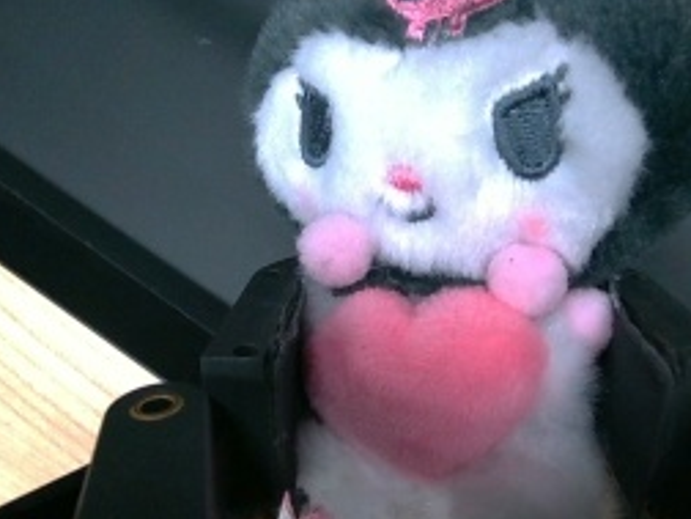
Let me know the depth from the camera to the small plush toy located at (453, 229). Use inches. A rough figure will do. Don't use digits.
three inches

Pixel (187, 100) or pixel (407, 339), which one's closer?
pixel (407, 339)

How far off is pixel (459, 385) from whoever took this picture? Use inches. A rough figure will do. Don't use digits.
three inches

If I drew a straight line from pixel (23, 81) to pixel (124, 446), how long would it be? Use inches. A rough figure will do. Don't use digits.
five inches

